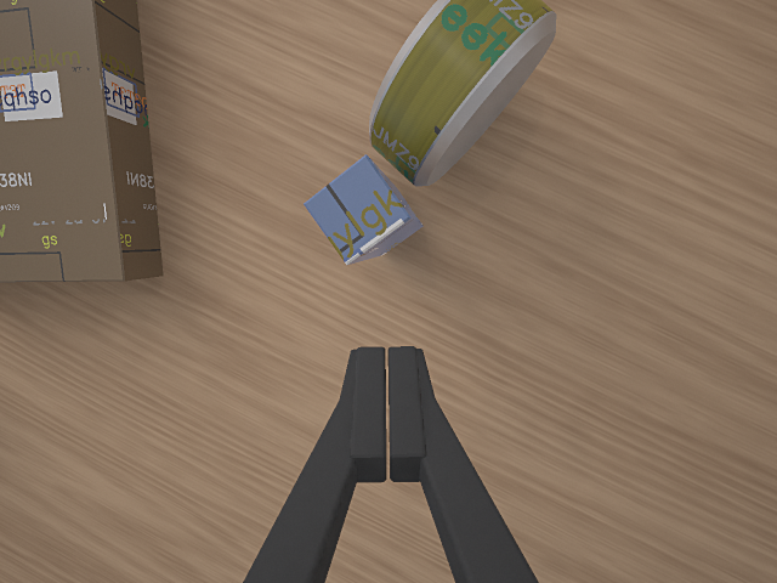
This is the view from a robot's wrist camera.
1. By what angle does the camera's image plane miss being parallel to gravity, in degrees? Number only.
79
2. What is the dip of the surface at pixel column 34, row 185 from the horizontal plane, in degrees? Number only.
0
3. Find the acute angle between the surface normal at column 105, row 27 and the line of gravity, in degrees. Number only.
90
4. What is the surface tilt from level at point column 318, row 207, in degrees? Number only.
0
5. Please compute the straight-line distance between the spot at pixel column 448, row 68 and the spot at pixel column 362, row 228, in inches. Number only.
2.4
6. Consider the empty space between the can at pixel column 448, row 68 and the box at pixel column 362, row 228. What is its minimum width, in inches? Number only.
0.2
